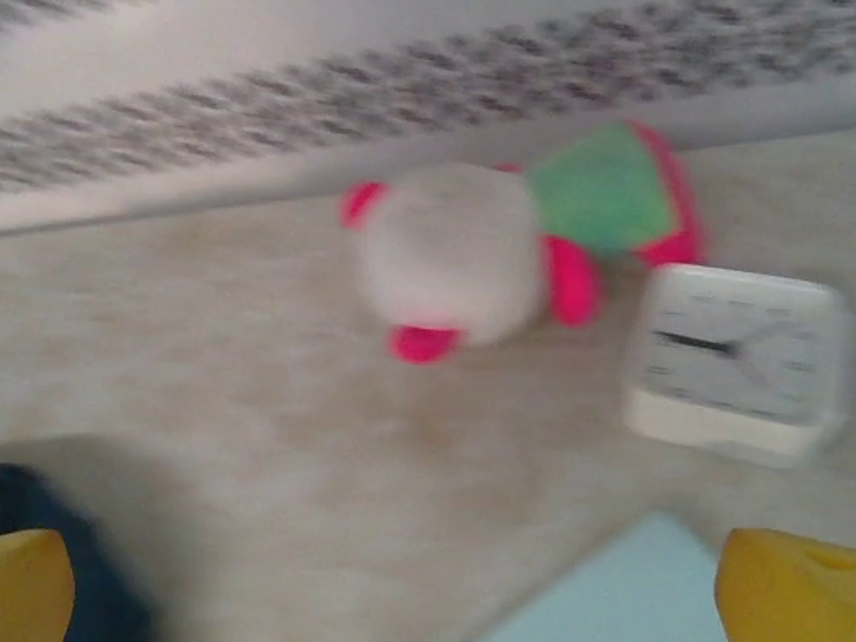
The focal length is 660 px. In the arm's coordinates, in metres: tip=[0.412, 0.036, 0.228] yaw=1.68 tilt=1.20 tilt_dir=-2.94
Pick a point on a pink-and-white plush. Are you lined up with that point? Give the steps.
Pink-and-white plush: at (467, 249)
Where the gripper would land if lowered straight down: below the image
Gap right in the image ≈ 0.005 m
Gap up in the image ≈ 0.224 m
Image right, in the arm's axes = (cos(yaw), sin(yaw)) = (cos(1.68), sin(1.68)) = (-0.109, 0.994)
Image up, in the arm's axes = (-sin(yaw), cos(yaw)) = (-0.994, -0.109)
Move = gap right · image right + gap up · image up = 0.005 · (-0.109, 0.994) + 0.224 · (-0.994, -0.109) = (-0.223, -0.019) m
Goal = tip + move = (0.412, 0.036) + (-0.223, -0.019) = (0.189, 0.017) m
Length of the move = √((-0.223)² + (-0.019)²) = 0.224 m
Lined up (within 0.02 m)? 0.224 ≥ 0.02, so no
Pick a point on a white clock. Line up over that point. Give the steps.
White clock: at (738, 360)
Where the gripper would land if lowered straight down: below the image
Gap right in the image ≈ 0.126 m
Gap up in the image ≈ 0.160 m
Image right, in the arm's axes = (cos(yaw), sin(yaw)) = (cos(1.68), sin(1.68)) = (-0.109, 0.994)
Image up, in the arm's axes = (-sin(yaw), cos(yaw)) = (-0.994, -0.109)
Move = gap right · image right + gap up · image up = 0.126 · (-0.109, 0.994) + 0.160 · (-0.994, -0.109) = (-0.173, 0.108) m
Goal = tip + move = (0.412, 0.036) + (-0.173, 0.108) = (0.239, 0.144) m
Length of the move = √((-0.173)² + 0.108²) = 0.204 m
Lined up before the move (within 0.02 m)? 0.204 ≥ 0.02, so no
